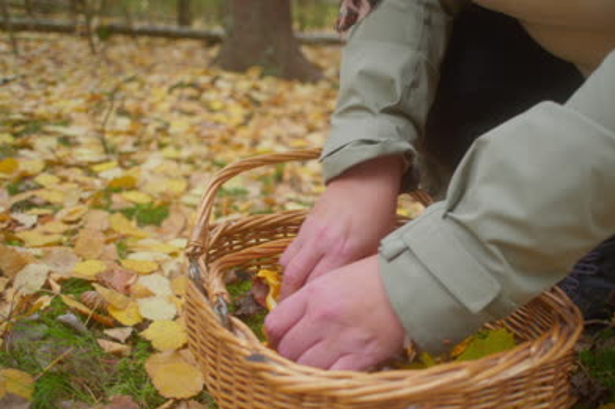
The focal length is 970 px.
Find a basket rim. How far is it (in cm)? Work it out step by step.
Location: (400, 379)
Edge pixels: (195, 354), (570, 351)
Span in the image = sqrt((570 - 195)^2 + (354 - 351)^2) = 375 px
Physical span ≈ 36.1 cm
Distance = focal length * physical span / span in the image = 970 * 36.1 / 375 = 93.4 cm
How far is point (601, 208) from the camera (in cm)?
92.8
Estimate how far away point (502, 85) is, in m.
1.33
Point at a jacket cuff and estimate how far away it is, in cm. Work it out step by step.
Location: (438, 283)
Edge pixels: (401, 228), (471, 332)
Span in the image = sqrt((471 - 401)^2 + (332 - 228)^2) = 125 px
Physical span ≈ 12.2 cm
Distance = focal length * physical span / span in the image = 970 * 12.2 / 125 = 94.7 cm
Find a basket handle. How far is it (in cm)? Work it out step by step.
Location: (225, 176)
Edge pixels: (187, 246), (318, 148)
Span in the image = sqrt((318 - 187)^2 + (246 - 148)^2) = 164 px
Physical span ≈ 19.1 cm
Distance = focal length * physical span / span in the image = 970 * 19.1 / 164 = 113.0 cm
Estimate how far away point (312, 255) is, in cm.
109.7
